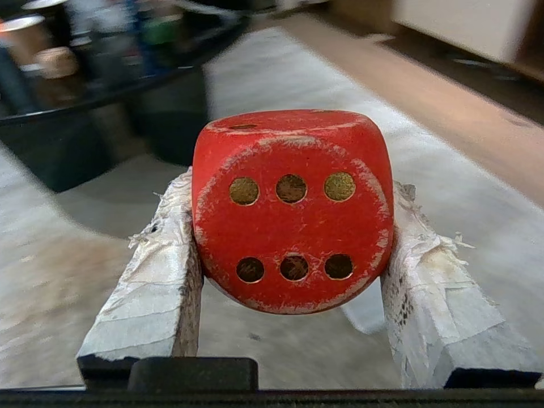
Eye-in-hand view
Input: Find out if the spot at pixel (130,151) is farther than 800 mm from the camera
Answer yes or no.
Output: Yes.
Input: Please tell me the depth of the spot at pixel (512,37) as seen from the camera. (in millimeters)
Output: Roughly 1267 mm.
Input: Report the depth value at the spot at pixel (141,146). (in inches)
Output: Roughly 52.8 in.
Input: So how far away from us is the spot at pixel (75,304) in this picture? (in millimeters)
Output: Roughly 865 mm.
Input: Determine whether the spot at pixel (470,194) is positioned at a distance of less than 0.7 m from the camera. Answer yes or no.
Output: No.
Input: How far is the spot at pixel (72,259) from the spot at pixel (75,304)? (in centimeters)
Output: Roughly 15.4 cm.
